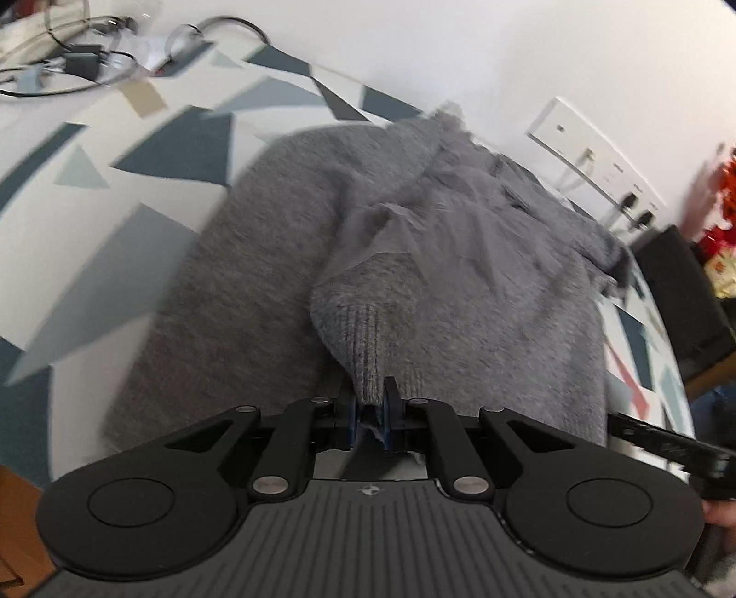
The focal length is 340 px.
Q1. I want to know how far the surface at (x=287, y=73) is from the camera. In cm, please. Digits only.
A1. 39.6

Q2. I'd like to know how much farther the surface at (x=556, y=45) is than the surface at (x=184, y=560) from where the camera is. In cm, please. Digits only.
A2. 33.5

Q3. Range to the surface at (x=166, y=77) (cm)? Digits only.
A3. 29.8

Q4. What's the camera-distance offset of the surface at (x=584, y=109) beyond the surface at (x=137, y=376) (cm)? Digits only.
A4. 30.6

